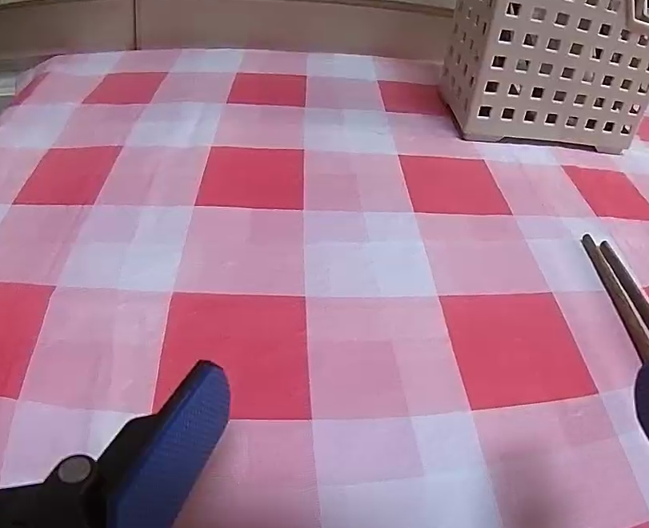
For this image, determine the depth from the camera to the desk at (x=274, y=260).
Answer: approximately 22.0 centimeters
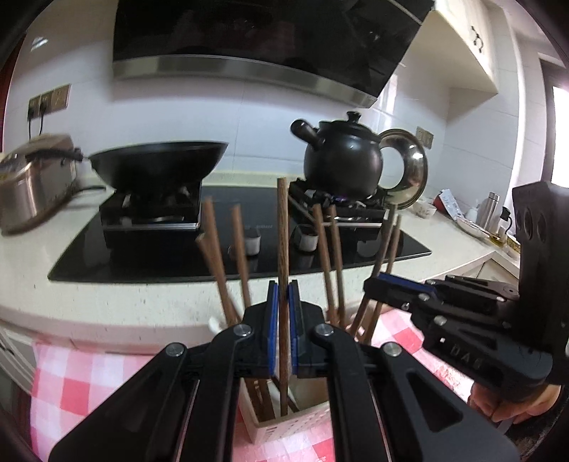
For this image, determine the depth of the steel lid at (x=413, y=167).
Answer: approximately 63.9 centimeters
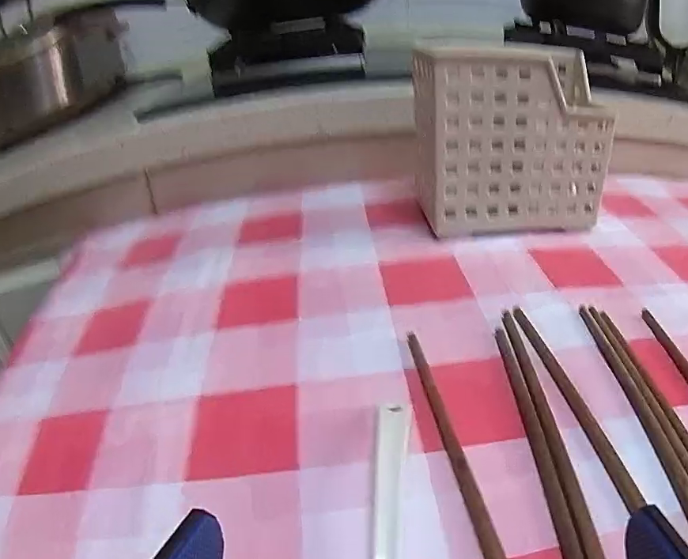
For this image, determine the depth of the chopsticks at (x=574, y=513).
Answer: approximately 16.3 centimeters
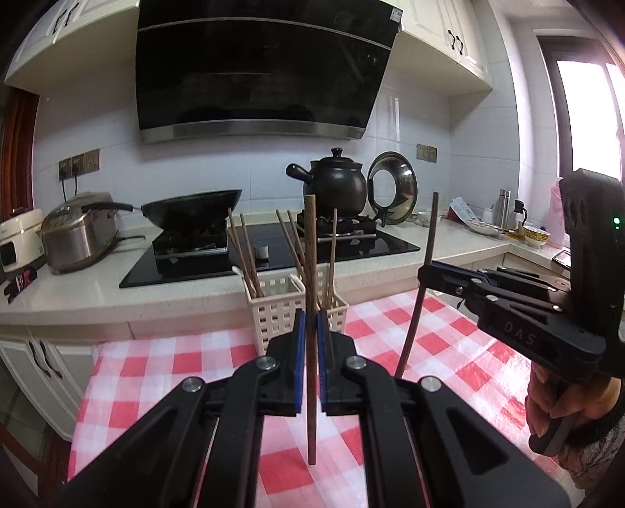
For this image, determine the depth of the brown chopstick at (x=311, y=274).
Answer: approximately 12.6 centimeters
